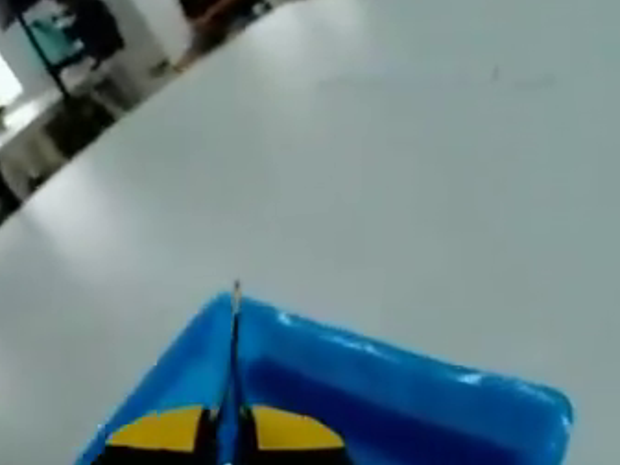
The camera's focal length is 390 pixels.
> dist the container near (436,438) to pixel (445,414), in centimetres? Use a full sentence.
The real-world distance between the container near (436,438) and pixel (445,414) is approximately 1.6 centimetres.
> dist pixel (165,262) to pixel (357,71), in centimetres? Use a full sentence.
The real-world distance between pixel (165,262) and pixel (357,71) is approximately 34.1 centimetres.
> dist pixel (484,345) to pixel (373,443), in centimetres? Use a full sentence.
The real-world distance between pixel (484,345) and pixel (373,443) is approximately 7.2 centimetres.
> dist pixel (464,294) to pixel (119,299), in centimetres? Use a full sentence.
The real-world distance between pixel (464,294) and pixel (119,299) is approximately 25.8 centimetres.
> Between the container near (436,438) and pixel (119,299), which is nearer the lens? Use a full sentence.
Measured from the camera, the closer of pixel (119,299) and the container near (436,438) is the container near (436,438).
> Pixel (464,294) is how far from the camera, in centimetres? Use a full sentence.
The estimated depth of pixel (464,294) from the camera is 20.6 centimetres.
